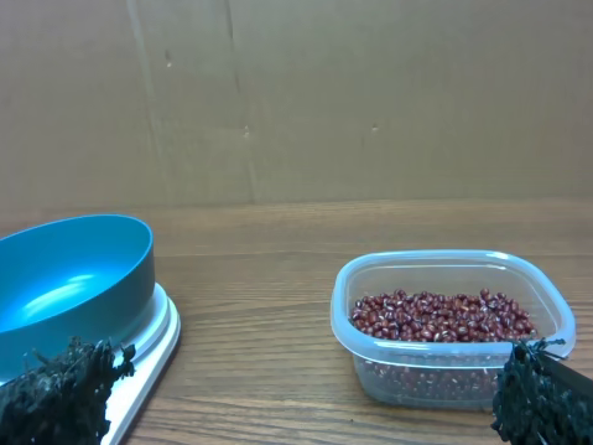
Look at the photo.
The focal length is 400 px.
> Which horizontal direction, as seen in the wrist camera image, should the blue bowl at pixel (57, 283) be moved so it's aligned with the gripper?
Right
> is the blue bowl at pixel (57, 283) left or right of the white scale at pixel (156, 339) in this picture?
Left
